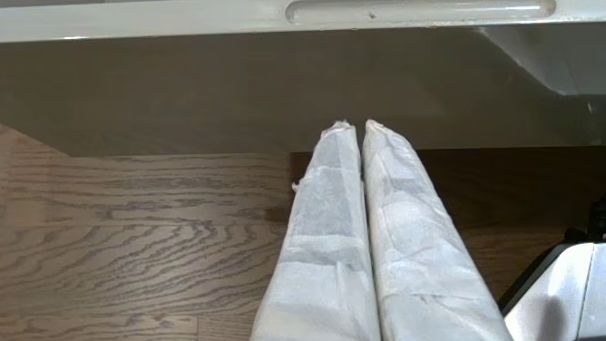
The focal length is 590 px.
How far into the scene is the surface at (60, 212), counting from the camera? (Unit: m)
The depth is 0.868 meters.
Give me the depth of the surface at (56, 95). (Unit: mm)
349 millimeters or so.
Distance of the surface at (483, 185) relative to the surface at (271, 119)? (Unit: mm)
I'd say 535 millimeters.
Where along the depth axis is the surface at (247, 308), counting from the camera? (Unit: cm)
82.7 centimeters, roughly.
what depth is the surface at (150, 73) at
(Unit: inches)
12.5 inches or so.
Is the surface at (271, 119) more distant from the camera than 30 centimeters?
yes
